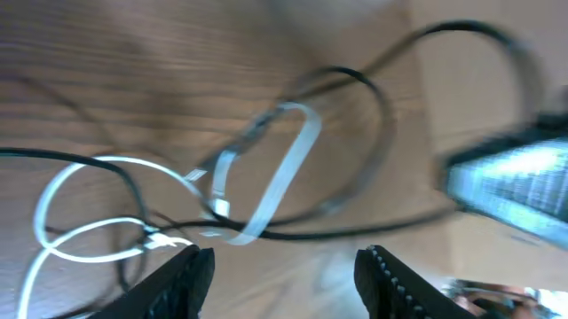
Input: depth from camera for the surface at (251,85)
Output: About 346 millimeters
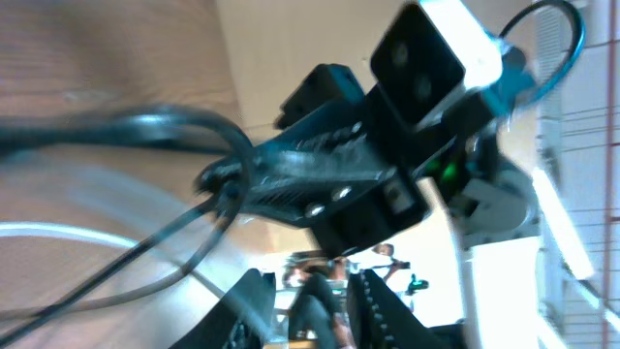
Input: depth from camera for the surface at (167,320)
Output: About 492 millimeters
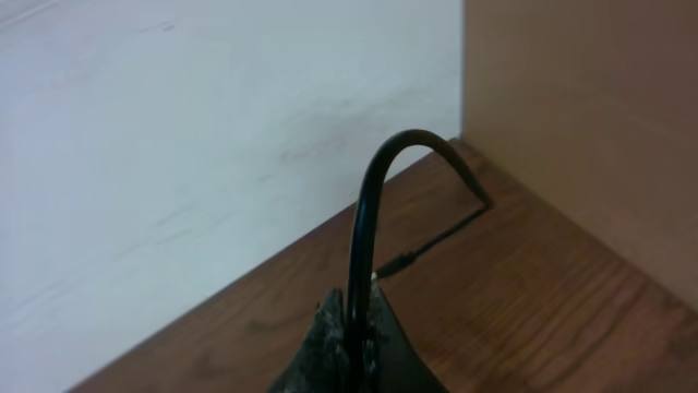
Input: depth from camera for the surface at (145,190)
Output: About 344 millimeters
